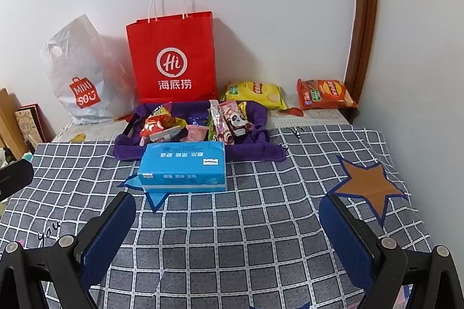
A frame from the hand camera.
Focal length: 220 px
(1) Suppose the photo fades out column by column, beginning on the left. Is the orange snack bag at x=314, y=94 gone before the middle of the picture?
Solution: no
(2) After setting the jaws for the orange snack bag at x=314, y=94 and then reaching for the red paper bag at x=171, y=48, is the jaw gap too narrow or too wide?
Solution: too narrow
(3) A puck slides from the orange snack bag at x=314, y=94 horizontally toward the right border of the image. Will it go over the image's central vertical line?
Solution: no
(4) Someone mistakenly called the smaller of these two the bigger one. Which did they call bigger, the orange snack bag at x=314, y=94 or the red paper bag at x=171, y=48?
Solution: the orange snack bag
